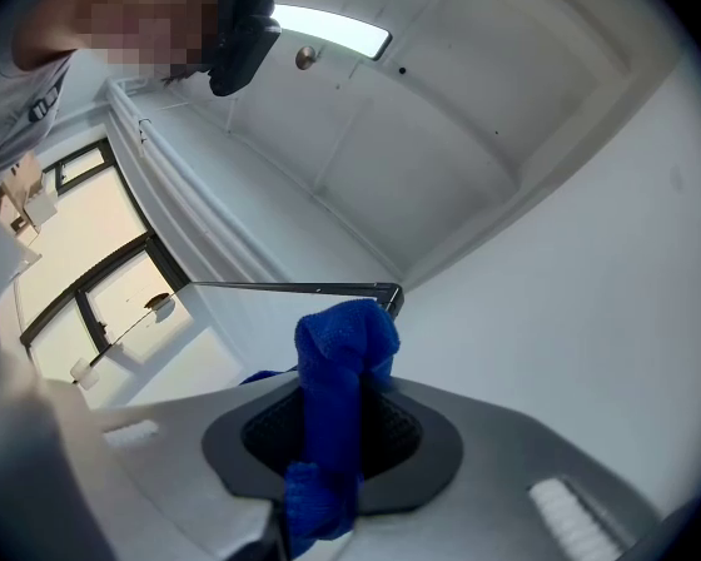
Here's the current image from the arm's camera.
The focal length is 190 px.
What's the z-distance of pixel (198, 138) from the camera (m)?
roughly 1.55 m

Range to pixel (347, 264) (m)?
roughly 1.79 m

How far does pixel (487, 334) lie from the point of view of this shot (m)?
roughly 0.48 m

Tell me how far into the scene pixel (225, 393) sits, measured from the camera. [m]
roughly 0.06 m

